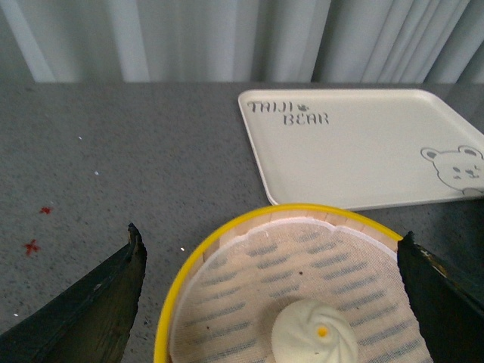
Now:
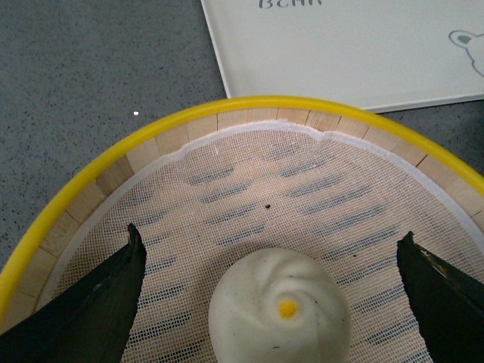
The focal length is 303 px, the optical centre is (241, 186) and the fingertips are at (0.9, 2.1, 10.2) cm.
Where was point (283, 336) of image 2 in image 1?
[320, 347]
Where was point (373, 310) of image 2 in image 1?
[371, 344]
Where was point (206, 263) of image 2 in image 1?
[264, 308]
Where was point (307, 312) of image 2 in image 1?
[333, 334]
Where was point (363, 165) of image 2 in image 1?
[361, 248]
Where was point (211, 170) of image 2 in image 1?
[263, 247]
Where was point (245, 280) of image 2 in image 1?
[295, 315]
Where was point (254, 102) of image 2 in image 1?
[293, 207]
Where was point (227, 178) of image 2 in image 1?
[273, 253]
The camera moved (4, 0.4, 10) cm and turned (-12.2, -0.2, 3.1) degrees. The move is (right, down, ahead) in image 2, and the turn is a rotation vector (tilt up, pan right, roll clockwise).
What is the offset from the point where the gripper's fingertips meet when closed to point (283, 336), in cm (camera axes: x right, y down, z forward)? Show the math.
Match in image 1: (320, 347)
Lens distortion: small
Without the rotation = (320, 347) rotated by (12.2, 0.2, -3.1) degrees = (321, 268)
Shift in y = 268 - 336 = -68 px
Pixels from centre = 268 - 186 = 82 px
Depth = (focal length × move down - pixels from centre × move ahead) / shift = (303 × 0.4 - 82 × 10) / (-68) = (121.2 - 820) / (-68) = -698.8 / (-68) = 10.3 cm
Right of the camera = (x - centre x) × depth / focal length = (283 - 241) × 10.3 / 303 = 1.4 cm
Down from the camera = (y - centre y) × depth / focal length = (336 - 186) × 10.3 / 303 = 5.1 cm
Offset = (right, down, depth) - fingertips = (1.4, 5.1, 10.3) - (0.9, 2.1, 10.2) = (0.5, 3.0, 0.1) cm
If I closed now, would that point be between the fingertips? no
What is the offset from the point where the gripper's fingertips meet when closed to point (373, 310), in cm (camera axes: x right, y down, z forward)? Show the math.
Match in image 1: (371, 344)
Lens distortion: small
Without the rotation = (371, 344) rotated by (12.2, 0.2, -3.1) degrees = (368, 263)
Shift in y = 263 - 310 = -47 px
Pixels from centre = 263 - 186 = 77 px
Depth = (focal length × move down - pixels from centre × move ahead) / shift = (303 × 0.4 - 77 × 10) / (-47) = (121.2 - 770) / (-47) = -648.8 / (-47) = 13.8 cm
Right of the camera = (x - centre x) × depth / focal length = (373 - 241) × 13.8 / 303 = 6.0 cm
Down from the camera = (y - centre y) × depth / focal length = (310 - 186) × 13.8 / 303 = 5.6 cm
Offset = (right, down, depth) - fingertips = (6.0, 5.6, 13.8) - (0.9, 2.1, 10.2) = (5.1, 3.5, 3.6) cm
If I closed now, would that point be between the fingertips? no
